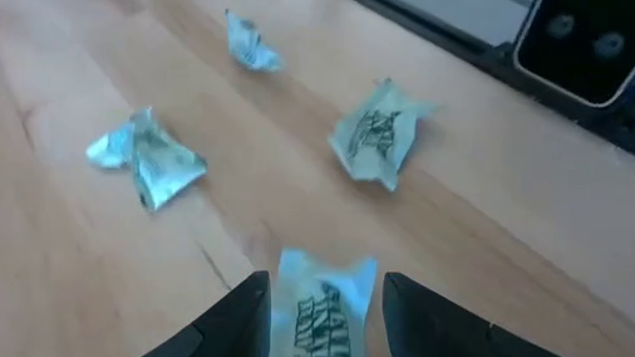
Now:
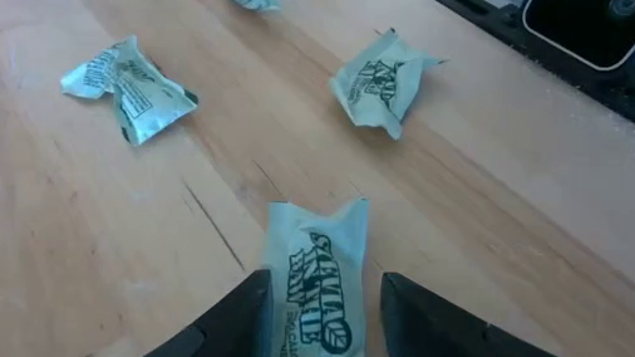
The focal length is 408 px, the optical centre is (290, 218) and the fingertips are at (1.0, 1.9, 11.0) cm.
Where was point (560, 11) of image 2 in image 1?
[549, 53]
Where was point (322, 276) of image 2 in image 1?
[332, 326]
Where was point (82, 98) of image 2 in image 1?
[105, 168]
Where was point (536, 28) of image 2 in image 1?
[529, 68]
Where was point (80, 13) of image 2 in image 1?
[103, 87]
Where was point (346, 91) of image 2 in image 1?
[345, 145]
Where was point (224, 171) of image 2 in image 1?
[232, 230]
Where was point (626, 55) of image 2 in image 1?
[618, 92]
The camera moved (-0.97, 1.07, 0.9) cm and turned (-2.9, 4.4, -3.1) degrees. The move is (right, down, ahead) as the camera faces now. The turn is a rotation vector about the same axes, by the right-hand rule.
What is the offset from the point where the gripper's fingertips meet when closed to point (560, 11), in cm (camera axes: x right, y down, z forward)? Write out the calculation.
In image 1: (549, 53)
Lens distortion: small
Without the rotation = (549, 53) rotated by (2.9, -4.4, 3.1) degrees = (520, 50)
Disparity in x = 520 - 560 = -40 px
Pixels from centre = 520 - 290 = 230 px
Depth = (focal length * move right - pixels from centre * move ahead) / disparity = (408 * (-0.97) - 230 * 0.9) / (-40) = (-395.76 - 207) / (-40) = -602.76 / (-40) = 15.1 cm
Right of the camera ≈ 10.1 cm
Down from the camera ≈ -7.8 cm
Offset = (right, down, depth) - fingertips = (10.1, -7.8, 15.1) - (1.0, 1.9, 11.0) = (9.1, -9.7, 4.1) cm
Would the fingertips close on that exact spot? no
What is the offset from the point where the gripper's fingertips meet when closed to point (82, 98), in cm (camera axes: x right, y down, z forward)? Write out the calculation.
In image 1: (105, 168)
Lens distortion: small
Without the rotation = (105, 168) rotated by (2.9, -4.4, 3.1) degrees = (68, 133)
Disparity in y = 133 - 98 = 35 px
Pixels from centre = 133 - 218 = -85 px
Depth = (focal length * move down - pixels from centre * move ahead) / disparity = (408 * 1.07 - (-85) * 0.9) / 35 = (436.56 - (-76.5)) / 35 = 513.06 / 35 = 14.7 cm
Right of the camera = (x - centre x) * depth / focal length = (82 - 290) * 14.7 / 408 = -7.5 cm
Down from the camera = (y - centre y) * depth / focal length = (98 - 218) * 14.7 / 408 = -4.3 cm
Offset = (right, down, depth) - fingertips = (-7.5, -4.3, 14.7) - (1.0, 1.9, 11.0) = (-8.5, -6.2, 3.7) cm
Would the fingertips close on that exact spot? no
